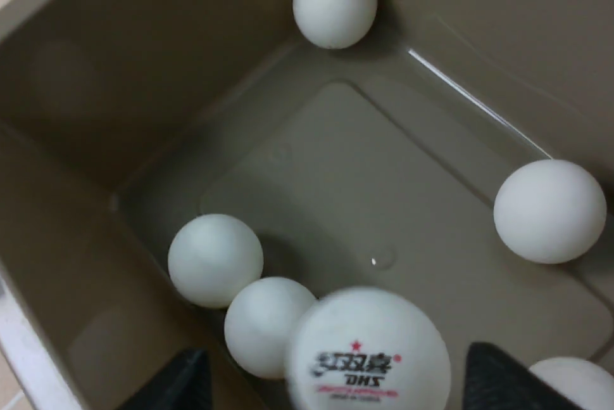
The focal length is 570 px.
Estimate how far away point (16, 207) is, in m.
0.218
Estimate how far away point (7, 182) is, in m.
0.226
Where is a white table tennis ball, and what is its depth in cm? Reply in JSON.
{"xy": [549, 213], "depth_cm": 21.2}
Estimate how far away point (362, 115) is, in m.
0.282
